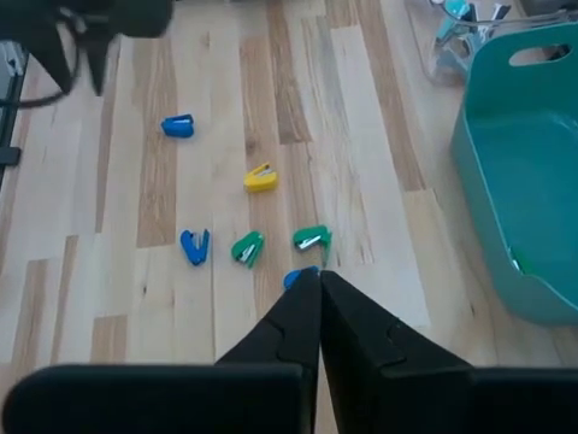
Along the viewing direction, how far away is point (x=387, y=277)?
413 millimeters
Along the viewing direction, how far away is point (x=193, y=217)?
456 millimeters
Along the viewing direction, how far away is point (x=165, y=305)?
418 millimeters
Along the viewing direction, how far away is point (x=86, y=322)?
416 millimeters
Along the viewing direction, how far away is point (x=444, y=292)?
403 millimeters
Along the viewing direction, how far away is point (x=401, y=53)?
530 millimeters
